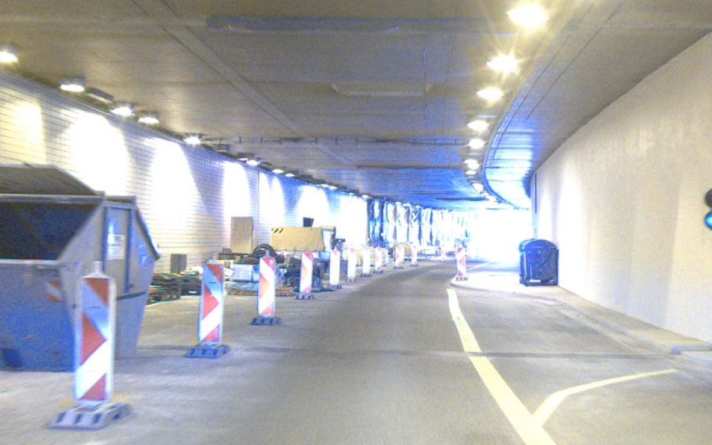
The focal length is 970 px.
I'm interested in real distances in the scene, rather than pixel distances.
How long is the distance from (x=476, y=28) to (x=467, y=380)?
198 inches

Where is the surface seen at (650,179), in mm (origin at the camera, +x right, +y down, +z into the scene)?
(5402, -754, 17702)

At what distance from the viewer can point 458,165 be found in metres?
39.2

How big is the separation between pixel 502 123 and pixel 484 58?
7.66 m

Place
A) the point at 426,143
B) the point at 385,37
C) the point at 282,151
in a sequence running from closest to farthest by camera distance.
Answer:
the point at 385,37 < the point at 426,143 < the point at 282,151

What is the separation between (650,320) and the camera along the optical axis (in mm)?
17797

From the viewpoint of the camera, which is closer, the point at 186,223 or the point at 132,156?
the point at 132,156

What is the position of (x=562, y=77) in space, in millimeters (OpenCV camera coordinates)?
(3817, -2563, 17959)

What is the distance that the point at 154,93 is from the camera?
20929 mm

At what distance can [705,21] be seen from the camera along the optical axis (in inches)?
521

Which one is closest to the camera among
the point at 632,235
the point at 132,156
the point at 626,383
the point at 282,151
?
the point at 626,383

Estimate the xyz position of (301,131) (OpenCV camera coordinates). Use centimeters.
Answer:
(-156, -248, 2790)

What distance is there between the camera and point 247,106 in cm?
2292

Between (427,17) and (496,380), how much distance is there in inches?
200

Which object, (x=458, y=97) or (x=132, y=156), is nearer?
(x=458, y=97)

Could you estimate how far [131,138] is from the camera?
83.0ft

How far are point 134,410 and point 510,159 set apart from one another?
2865 cm

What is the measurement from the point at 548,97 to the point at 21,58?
33.7 feet

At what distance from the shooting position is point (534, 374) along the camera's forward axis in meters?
11.4

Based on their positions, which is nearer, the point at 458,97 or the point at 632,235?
the point at 632,235

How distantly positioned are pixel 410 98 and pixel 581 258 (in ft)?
25.8

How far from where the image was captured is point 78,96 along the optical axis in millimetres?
21748

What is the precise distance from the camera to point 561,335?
16.4 meters
